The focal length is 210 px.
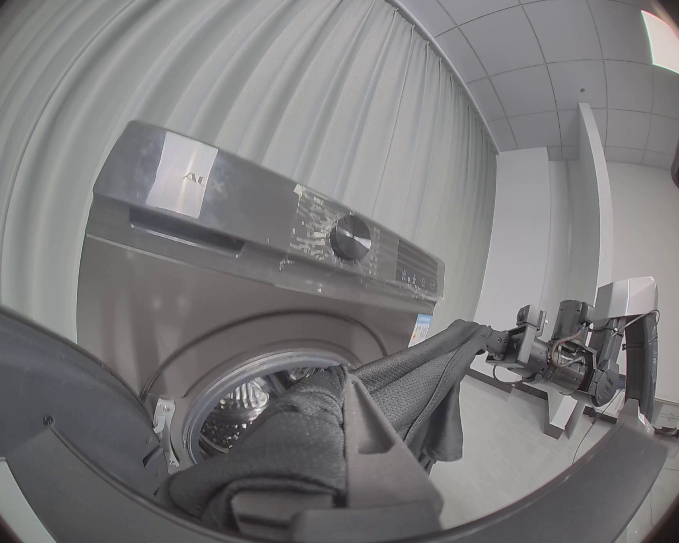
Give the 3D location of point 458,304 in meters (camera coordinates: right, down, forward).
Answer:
(1.132, 0.321, 1.793)

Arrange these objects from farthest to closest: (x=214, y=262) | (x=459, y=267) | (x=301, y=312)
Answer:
(x=459, y=267) → (x=301, y=312) → (x=214, y=262)

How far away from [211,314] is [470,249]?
212.9 centimetres

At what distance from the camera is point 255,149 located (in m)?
0.650

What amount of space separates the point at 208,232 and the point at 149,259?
0.216ft

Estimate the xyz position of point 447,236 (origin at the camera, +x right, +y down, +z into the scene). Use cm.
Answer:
(83.7, -26.4, 147.8)

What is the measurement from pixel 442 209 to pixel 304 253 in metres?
1.470

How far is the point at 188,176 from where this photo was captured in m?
0.161

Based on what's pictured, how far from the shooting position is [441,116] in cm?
130.3

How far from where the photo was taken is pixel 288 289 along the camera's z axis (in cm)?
24.3

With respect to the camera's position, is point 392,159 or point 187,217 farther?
point 392,159

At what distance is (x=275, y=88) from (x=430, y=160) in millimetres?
1071

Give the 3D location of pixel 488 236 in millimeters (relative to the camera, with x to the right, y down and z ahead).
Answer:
(1768, -409, 2111)

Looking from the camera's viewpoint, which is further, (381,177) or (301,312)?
(381,177)

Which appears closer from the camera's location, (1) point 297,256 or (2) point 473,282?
(1) point 297,256

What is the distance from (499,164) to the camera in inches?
86.78

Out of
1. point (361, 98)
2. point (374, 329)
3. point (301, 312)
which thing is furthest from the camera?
point (361, 98)

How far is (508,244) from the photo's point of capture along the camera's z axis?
6.568 ft

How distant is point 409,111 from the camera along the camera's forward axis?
1080mm

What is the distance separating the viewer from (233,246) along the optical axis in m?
0.199

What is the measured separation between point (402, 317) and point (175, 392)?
377 mm

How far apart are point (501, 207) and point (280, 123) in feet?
8.852

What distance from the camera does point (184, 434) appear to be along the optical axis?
0.190 m
